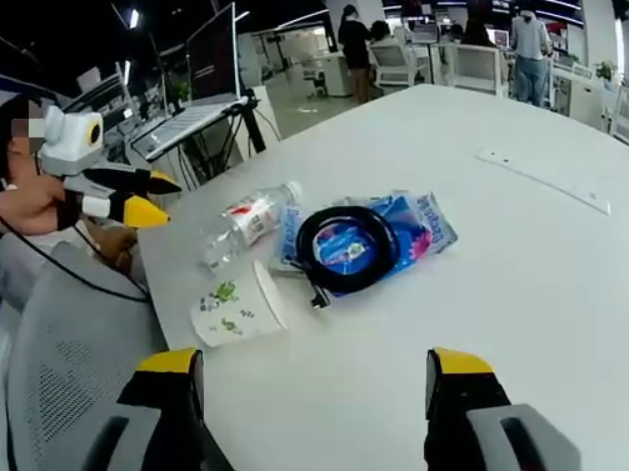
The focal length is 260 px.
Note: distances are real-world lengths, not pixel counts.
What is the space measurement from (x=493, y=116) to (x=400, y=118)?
11.14 inches

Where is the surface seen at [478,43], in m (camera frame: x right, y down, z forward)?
(1.274, -1.471, 1.318)

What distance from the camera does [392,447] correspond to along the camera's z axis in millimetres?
145

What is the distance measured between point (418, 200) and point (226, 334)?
0.294 metres

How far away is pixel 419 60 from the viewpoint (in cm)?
277.1

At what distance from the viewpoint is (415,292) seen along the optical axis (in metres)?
0.249

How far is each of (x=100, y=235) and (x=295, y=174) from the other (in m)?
0.653

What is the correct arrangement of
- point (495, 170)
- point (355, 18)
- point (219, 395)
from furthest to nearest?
1. point (355, 18)
2. point (495, 170)
3. point (219, 395)

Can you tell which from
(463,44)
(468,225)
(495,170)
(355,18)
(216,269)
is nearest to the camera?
(468,225)

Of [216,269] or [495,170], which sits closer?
[216,269]

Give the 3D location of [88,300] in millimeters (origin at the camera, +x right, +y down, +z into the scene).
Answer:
(-262, 76, 216)

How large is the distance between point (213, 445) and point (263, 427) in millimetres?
53

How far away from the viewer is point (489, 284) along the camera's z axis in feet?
0.755

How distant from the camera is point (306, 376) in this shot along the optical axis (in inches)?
8.20

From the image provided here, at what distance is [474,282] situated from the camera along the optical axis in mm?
237

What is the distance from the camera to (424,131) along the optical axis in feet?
1.773

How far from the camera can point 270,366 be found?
222 millimetres

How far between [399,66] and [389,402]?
3.011 m

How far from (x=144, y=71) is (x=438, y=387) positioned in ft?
16.595

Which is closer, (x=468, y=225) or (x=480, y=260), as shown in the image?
(x=480, y=260)

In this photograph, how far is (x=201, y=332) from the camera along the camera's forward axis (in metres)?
0.230

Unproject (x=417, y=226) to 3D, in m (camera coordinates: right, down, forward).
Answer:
(0.112, -0.010, 0.275)

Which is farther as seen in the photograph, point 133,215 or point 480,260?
point 480,260
